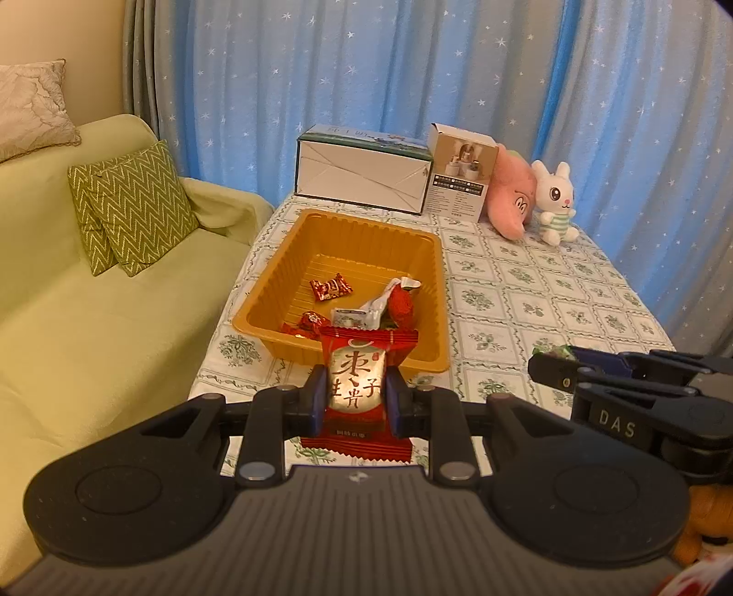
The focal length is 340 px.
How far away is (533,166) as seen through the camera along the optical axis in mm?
659

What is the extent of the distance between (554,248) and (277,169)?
92.1 cm

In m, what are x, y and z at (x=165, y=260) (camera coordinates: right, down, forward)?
(-0.636, -0.099, 1.001)

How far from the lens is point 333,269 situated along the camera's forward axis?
20.19 inches

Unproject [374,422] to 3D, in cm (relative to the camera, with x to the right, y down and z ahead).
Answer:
(0.7, 5.5, 13.5)

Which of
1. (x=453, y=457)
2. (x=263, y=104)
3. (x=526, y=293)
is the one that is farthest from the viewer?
(x=263, y=104)

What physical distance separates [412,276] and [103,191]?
96.2cm

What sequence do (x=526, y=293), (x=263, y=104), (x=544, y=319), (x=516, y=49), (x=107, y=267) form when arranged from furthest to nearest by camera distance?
(x=263, y=104) → (x=107, y=267) → (x=516, y=49) → (x=526, y=293) → (x=544, y=319)

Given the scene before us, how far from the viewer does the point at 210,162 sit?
1199 millimetres

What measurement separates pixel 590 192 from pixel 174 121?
4.946 feet

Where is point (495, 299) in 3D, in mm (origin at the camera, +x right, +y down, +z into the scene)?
(216, 15, 510)

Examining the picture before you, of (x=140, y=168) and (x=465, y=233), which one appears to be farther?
(x=140, y=168)

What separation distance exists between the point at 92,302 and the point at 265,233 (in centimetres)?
68.4

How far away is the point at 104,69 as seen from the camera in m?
0.892

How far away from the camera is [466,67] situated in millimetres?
761

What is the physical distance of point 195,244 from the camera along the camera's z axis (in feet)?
3.593

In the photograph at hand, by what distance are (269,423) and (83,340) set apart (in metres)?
0.928

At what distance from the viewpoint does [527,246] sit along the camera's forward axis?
0.674 m

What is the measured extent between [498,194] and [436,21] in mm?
530

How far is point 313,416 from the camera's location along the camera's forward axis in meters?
0.096

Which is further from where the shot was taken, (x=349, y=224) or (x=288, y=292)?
(x=349, y=224)

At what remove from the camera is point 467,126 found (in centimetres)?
85.7

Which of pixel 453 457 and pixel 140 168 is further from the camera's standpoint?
pixel 140 168
